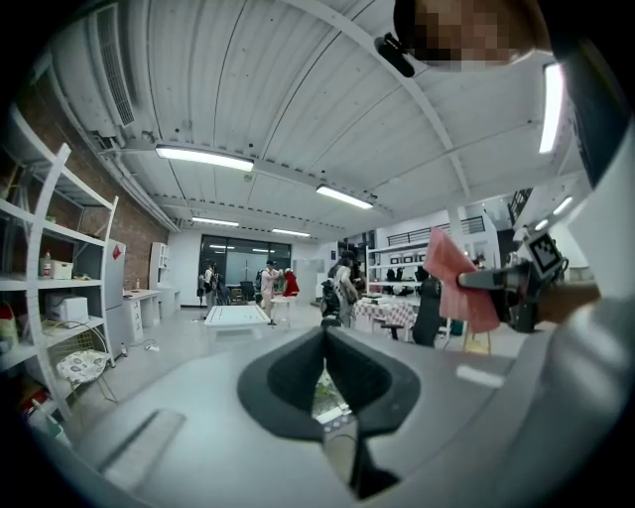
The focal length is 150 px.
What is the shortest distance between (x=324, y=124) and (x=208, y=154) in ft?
4.430

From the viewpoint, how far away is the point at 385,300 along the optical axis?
88.85 inches

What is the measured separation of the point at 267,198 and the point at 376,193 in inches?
92.93

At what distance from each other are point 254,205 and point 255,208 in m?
0.159

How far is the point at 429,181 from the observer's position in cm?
227.5

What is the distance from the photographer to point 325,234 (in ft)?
16.380

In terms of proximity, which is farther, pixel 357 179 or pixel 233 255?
pixel 233 255

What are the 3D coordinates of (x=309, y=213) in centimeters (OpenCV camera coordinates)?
(-33.3, -108.1, 398.3)

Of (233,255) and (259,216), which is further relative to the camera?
(233,255)

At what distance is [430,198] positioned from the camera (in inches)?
113.50

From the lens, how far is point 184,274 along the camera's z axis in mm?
3803

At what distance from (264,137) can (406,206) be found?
341.2 cm

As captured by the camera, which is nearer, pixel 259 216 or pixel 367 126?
pixel 367 126

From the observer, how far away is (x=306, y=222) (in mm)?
4522

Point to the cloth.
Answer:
[457,284]

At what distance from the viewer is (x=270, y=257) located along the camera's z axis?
5.304 metres

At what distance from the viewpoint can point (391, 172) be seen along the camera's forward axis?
218.3 centimetres

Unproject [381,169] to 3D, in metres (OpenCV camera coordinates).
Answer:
(0.975, -1.370, 2.146)
